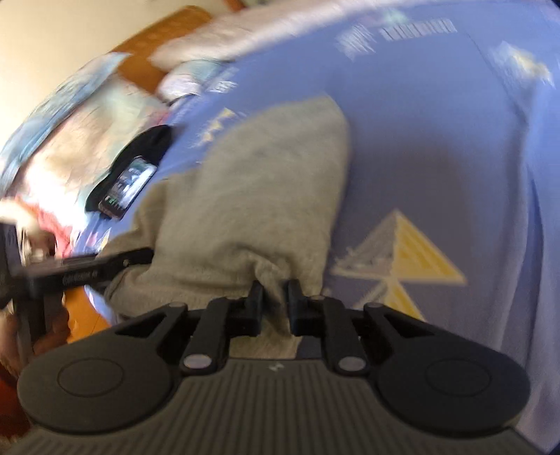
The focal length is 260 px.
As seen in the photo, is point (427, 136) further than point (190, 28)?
No

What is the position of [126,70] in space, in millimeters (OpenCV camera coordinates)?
(-788, -799, 1018)

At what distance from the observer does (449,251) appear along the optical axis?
154 millimetres

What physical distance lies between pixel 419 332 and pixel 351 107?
1.066 ft

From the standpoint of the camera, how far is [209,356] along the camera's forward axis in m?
0.058

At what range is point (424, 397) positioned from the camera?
0.040 meters

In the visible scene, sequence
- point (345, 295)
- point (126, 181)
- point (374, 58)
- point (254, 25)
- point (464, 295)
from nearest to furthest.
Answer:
point (464, 295) → point (345, 295) → point (374, 58) → point (126, 181) → point (254, 25)

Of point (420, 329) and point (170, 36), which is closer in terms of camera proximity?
point (420, 329)

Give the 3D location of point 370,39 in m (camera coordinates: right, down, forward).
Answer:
(0.199, -0.396, 0.432)

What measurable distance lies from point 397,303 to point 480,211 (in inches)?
3.79

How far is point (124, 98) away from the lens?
797 millimetres

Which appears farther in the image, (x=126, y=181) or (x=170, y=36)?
(x=170, y=36)

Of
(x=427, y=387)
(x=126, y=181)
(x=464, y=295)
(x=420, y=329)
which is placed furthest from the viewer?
(x=126, y=181)

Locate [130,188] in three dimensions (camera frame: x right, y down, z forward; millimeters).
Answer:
(-368, -87, 572)

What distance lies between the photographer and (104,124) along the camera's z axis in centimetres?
72.6

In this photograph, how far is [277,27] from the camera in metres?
0.766

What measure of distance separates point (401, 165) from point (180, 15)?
75.01 inches

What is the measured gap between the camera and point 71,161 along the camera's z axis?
2.016 feet

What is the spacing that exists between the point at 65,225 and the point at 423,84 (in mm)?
937

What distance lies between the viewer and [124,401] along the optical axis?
3.8 centimetres

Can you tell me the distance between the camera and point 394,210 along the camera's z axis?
202 mm

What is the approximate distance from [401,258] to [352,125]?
193mm

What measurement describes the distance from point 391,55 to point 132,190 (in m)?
0.635
